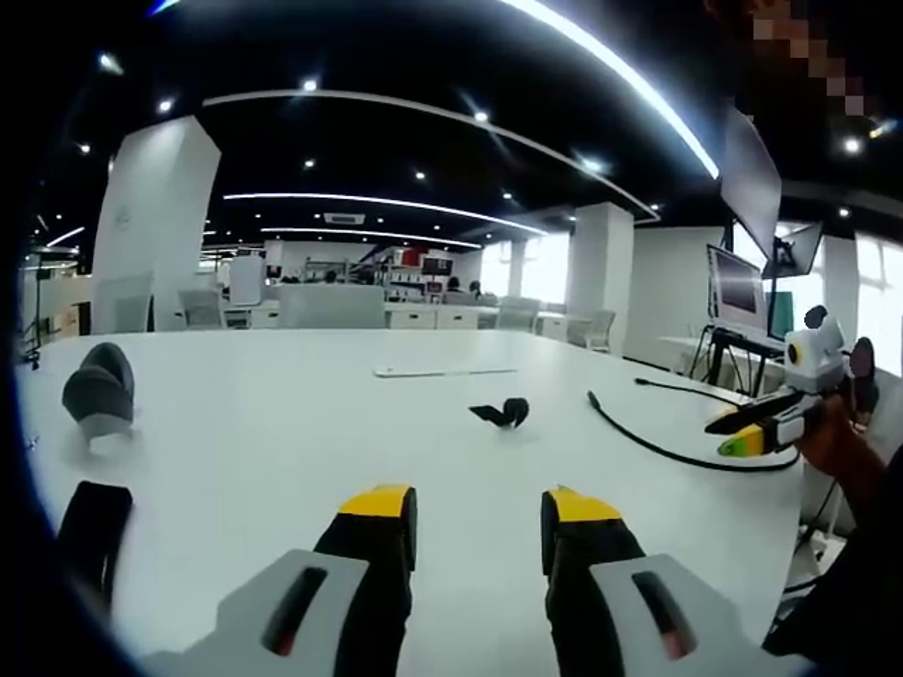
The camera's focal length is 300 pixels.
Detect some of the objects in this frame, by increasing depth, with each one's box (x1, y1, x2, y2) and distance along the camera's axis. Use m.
gray office chair: [279, 285, 387, 329], 1.017 m
white cabinet: [388, 309, 436, 330], 2.442 m
gray office chair: [495, 296, 540, 333], 2.879 m
gray office chair: [584, 310, 617, 353], 3.542 m
computer monitor: [422, 257, 453, 276], 5.616 m

